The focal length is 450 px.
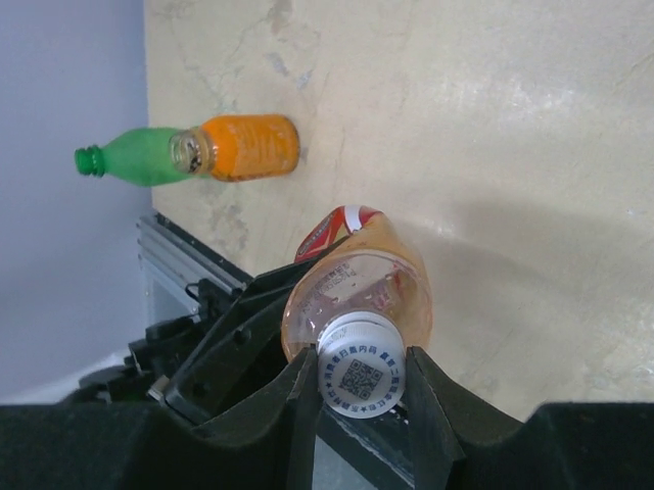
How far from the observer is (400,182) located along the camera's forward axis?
38.0 cm

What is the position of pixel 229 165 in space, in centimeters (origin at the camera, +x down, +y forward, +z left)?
(-7.1, 41.1, 8.7)

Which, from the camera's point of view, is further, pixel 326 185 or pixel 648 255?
pixel 326 185

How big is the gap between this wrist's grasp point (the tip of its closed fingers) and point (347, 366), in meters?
0.009

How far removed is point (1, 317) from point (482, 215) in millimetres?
698

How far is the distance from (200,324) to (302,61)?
345 millimetres

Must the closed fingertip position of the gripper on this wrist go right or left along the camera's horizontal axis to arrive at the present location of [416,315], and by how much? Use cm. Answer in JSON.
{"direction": "right", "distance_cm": 2.4}

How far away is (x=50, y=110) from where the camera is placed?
620 mm

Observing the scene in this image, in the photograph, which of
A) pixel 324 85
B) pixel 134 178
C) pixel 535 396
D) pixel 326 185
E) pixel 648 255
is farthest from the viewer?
pixel 134 178

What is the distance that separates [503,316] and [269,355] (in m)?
0.19

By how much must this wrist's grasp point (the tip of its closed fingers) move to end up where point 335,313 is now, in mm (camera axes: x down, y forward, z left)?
(-11, 28, 8)

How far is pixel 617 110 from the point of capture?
0.25 m

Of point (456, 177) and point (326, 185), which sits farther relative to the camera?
point (326, 185)

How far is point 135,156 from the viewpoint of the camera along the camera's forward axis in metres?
0.47

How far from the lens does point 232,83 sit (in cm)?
51.8

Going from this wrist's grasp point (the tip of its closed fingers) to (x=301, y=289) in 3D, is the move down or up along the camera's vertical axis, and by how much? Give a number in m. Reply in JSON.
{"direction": "up", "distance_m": 0.020}

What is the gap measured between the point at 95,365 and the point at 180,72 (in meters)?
0.54

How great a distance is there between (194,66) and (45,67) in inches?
7.73

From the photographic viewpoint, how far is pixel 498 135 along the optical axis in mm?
308

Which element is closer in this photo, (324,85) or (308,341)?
(308,341)

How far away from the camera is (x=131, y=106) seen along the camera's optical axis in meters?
0.68

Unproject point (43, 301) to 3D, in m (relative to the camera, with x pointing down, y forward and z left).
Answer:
(0.087, 0.713, 0.430)

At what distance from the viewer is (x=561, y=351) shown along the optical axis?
0.31 metres

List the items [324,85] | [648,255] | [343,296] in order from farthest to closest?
[324,85] → [648,255] → [343,296]

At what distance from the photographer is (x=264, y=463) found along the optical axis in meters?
0.05

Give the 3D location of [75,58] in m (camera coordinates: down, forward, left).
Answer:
(-0.245, 0.613, 0.329)

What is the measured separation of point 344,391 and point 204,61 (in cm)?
51.1
